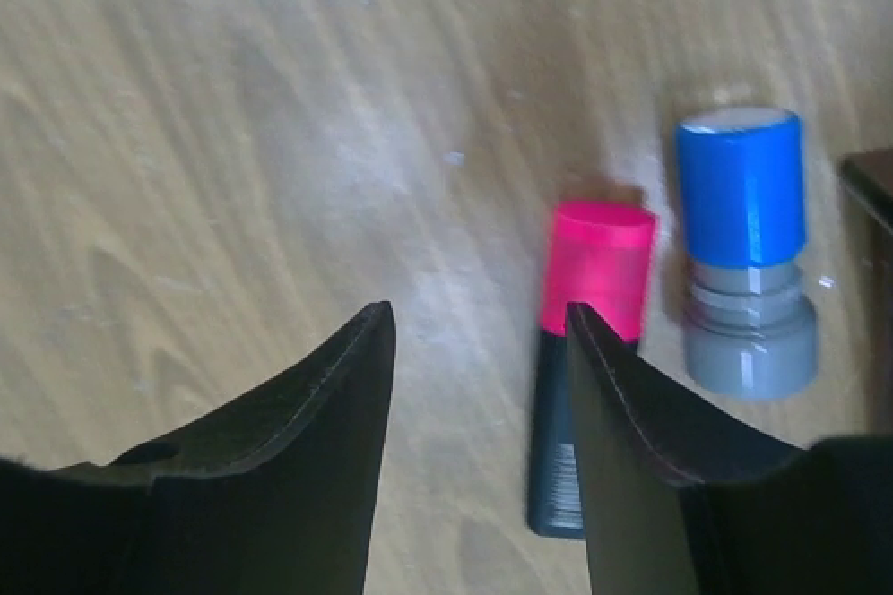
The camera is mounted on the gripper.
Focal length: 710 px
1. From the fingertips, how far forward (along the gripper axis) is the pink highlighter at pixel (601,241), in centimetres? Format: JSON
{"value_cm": 2.5}
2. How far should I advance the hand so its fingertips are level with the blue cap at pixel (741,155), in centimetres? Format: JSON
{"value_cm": 2.5}
